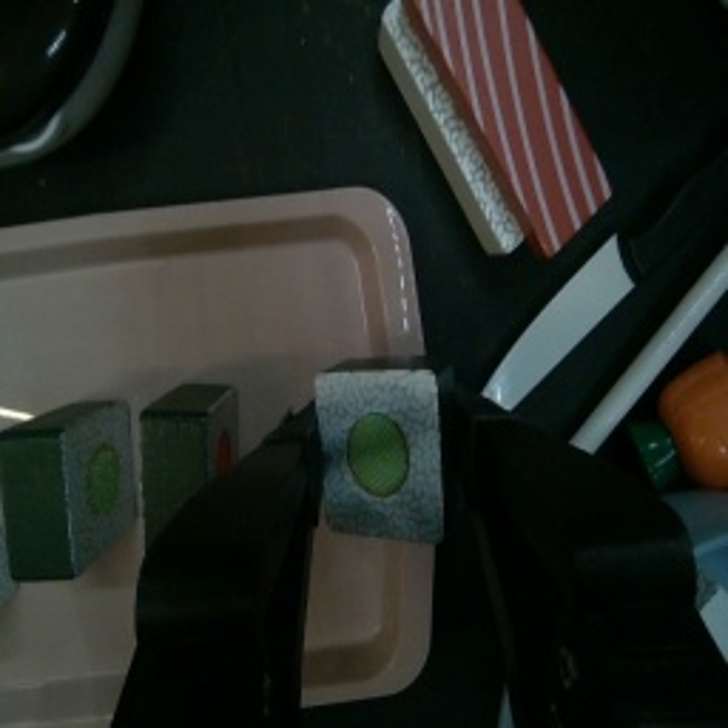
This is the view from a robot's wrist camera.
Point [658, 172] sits nineteen centimetres from the camera.
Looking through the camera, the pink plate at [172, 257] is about seventeen centimetres away.
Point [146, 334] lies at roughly eighteen centimetres from the camera.
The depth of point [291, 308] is eighteen centimetres.
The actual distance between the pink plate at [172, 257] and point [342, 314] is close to seven centimetres.
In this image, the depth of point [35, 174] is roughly seventeen centimetres.
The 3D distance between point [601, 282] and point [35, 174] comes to twenty-three centimetres.
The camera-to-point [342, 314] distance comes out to eighteen centimetres.
